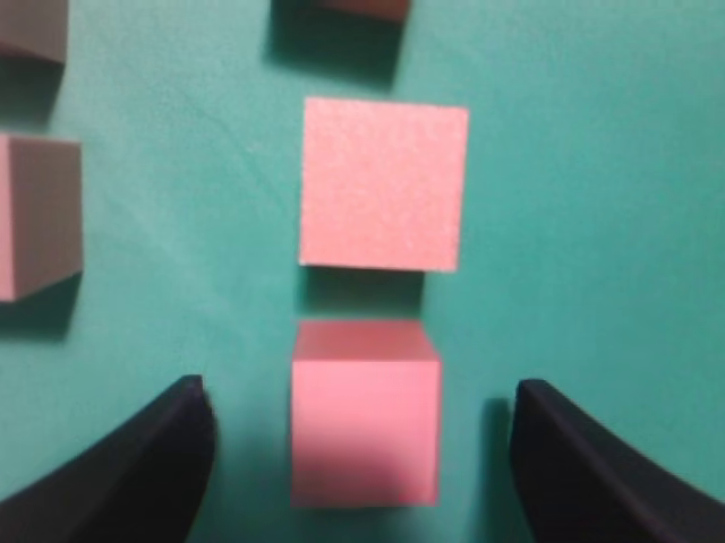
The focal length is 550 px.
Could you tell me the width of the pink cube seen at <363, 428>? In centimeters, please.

2.9 cm

